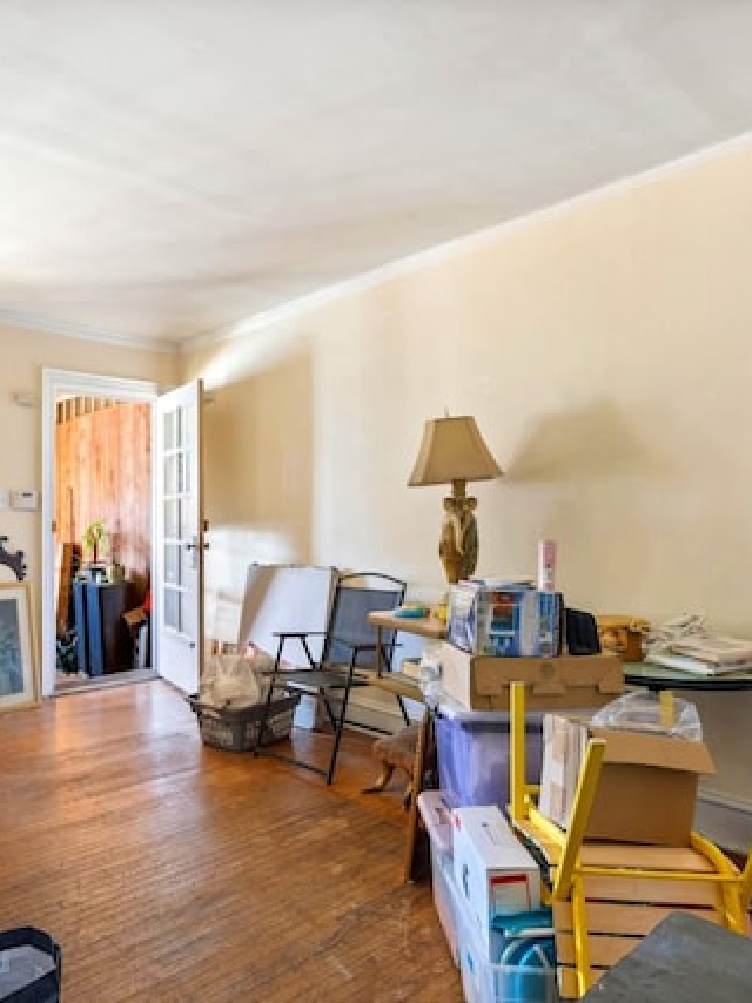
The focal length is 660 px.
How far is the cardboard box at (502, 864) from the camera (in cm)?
147.8
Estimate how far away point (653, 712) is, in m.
1.570
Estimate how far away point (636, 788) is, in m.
1.490
